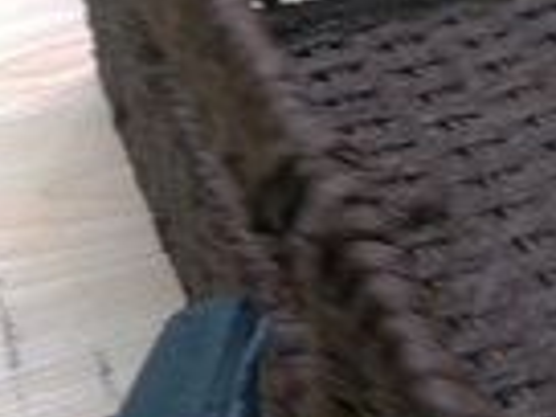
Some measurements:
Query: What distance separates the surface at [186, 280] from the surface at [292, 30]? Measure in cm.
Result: 9.4cm.
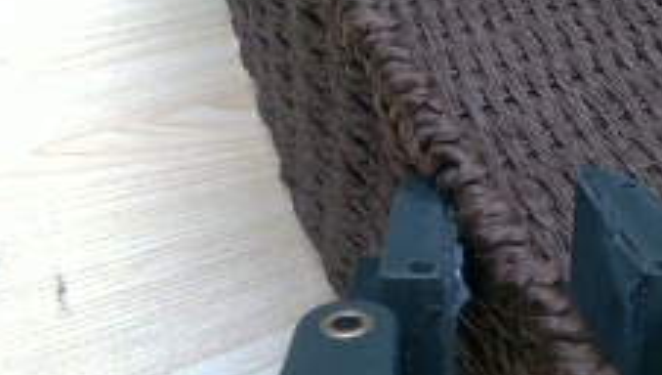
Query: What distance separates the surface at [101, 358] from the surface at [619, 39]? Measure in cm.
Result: 23.0cm.
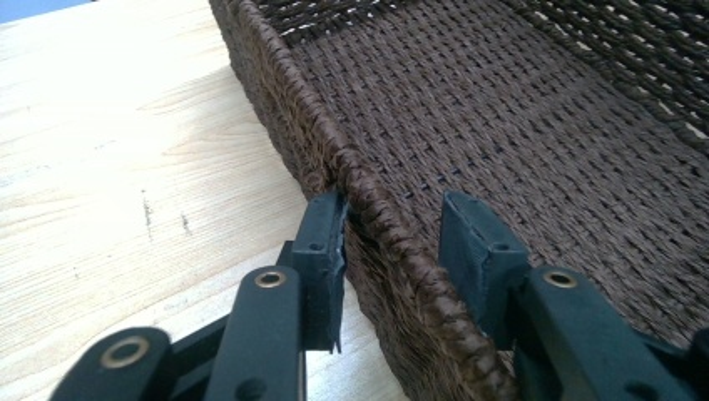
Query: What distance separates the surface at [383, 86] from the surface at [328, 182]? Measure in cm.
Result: 16.6cm.
